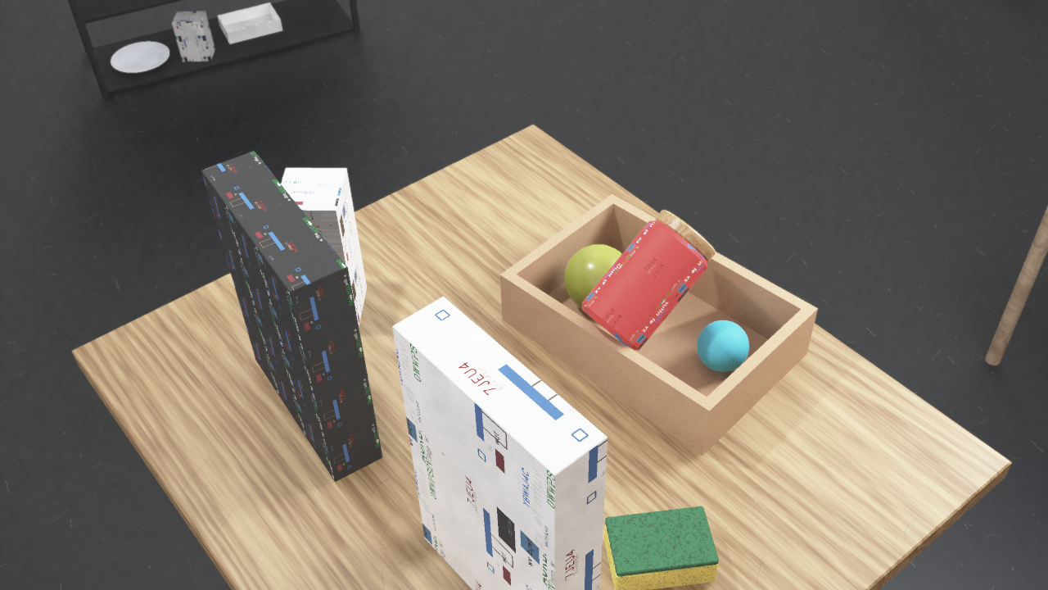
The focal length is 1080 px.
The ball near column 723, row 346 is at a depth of 119 cm.
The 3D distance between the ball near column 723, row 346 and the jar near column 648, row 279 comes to 12 cm.
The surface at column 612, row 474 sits 114 cm from the camera.
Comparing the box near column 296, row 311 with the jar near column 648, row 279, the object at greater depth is the jar.
